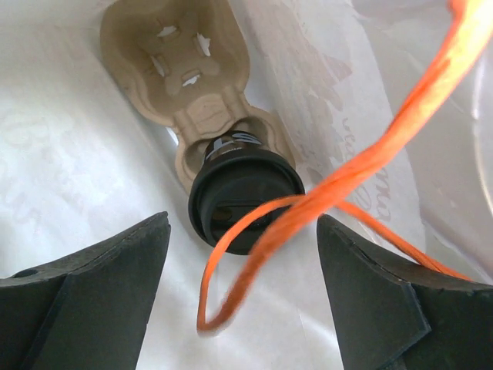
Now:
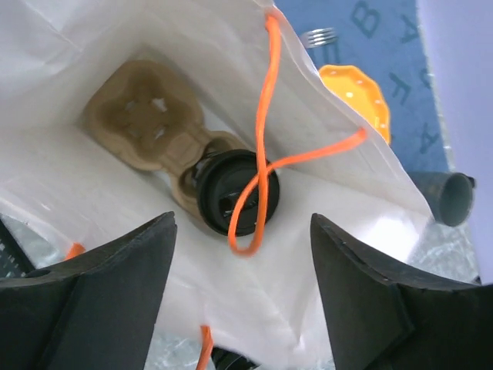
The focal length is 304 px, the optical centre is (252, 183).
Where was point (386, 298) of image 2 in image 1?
on the gripper
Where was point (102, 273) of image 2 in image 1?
on the gripper
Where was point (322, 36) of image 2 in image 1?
out of view
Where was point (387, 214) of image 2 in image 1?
out of view
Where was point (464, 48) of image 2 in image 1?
out of view
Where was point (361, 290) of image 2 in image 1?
on the gripper
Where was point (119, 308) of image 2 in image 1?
on the gripper
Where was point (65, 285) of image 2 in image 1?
on the gripper
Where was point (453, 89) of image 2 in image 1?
out of view
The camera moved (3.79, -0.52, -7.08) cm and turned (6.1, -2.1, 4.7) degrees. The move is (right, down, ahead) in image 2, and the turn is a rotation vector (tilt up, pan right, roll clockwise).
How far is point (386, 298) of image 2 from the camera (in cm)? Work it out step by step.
Same point in image 1: it moves with the camera, so can't triangulate
Depth ≈ 6.6 cm
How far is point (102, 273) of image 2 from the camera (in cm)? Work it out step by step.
Same point in image 1: it moves with the camera, so can't triangulate
Depth ≈ 8.0 cm
